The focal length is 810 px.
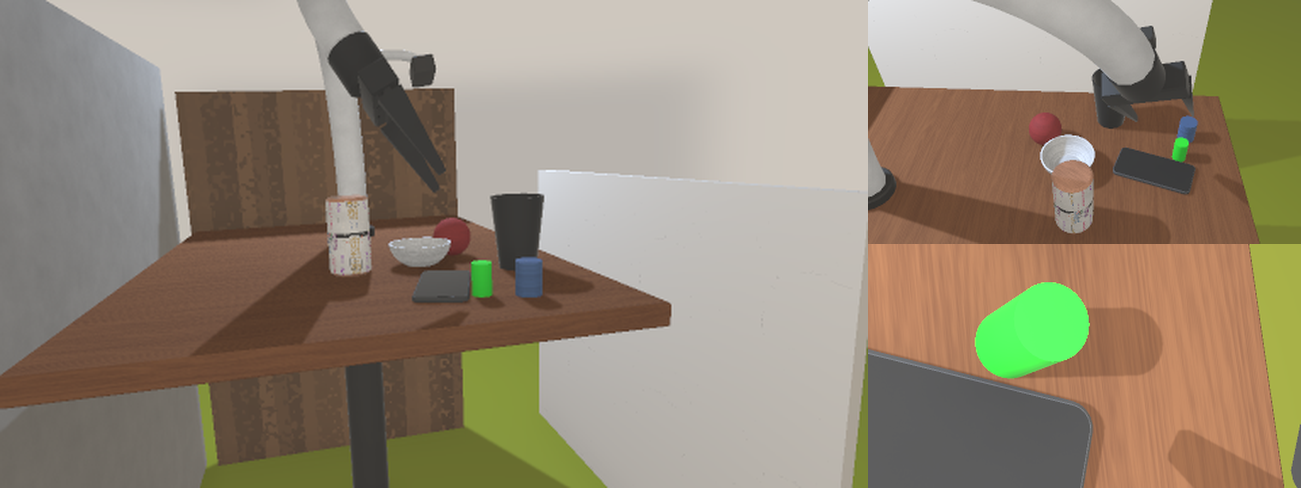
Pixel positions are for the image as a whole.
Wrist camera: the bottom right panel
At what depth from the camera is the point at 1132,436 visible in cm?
32.0

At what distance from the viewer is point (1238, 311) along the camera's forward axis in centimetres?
35.0

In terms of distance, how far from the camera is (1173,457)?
327 mm

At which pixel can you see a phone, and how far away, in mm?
(884,455), 270 mm

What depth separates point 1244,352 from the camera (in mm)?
348

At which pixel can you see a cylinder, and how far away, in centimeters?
[1033,332], 26.2 centimeters
